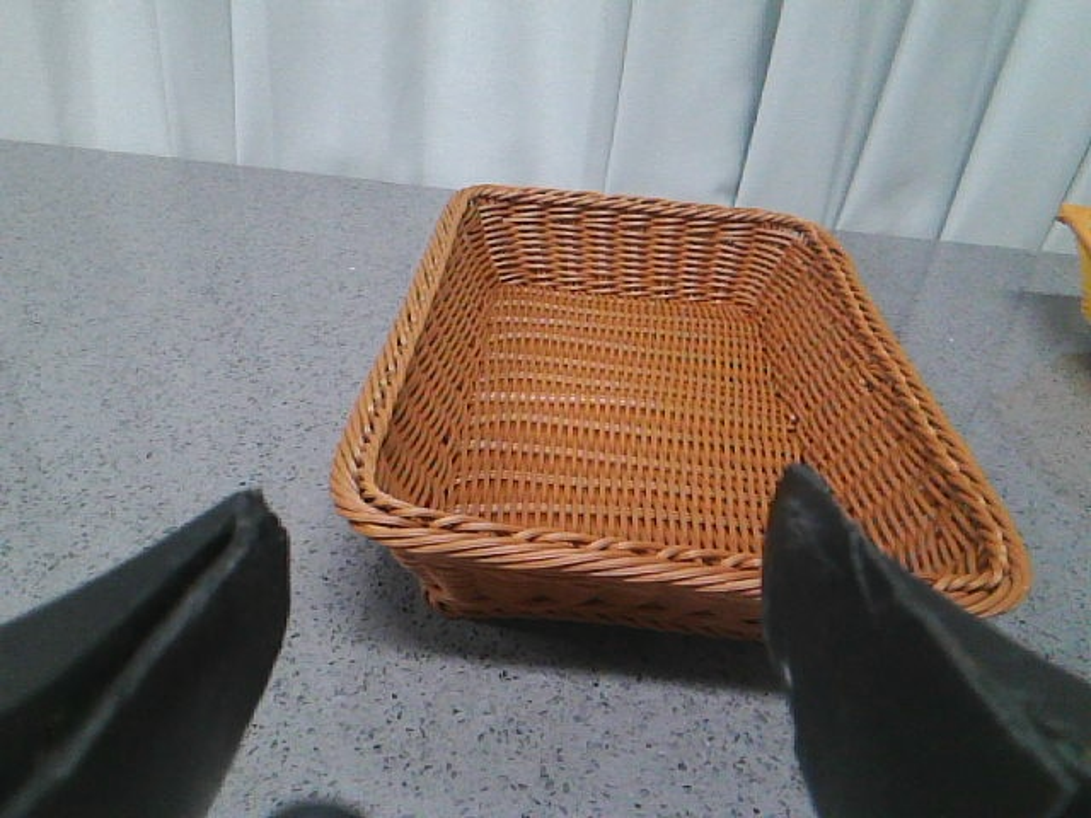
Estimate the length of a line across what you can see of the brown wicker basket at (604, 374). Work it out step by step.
Physical span ≈ 24.2 cm
Edge pixels: (362, 392), (959, 436)
Apparent span = √((959 - 362)² + (436 - 392)²) = 599 px
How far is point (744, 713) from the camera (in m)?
0.30
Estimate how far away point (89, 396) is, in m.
0.42
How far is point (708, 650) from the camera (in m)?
0.32
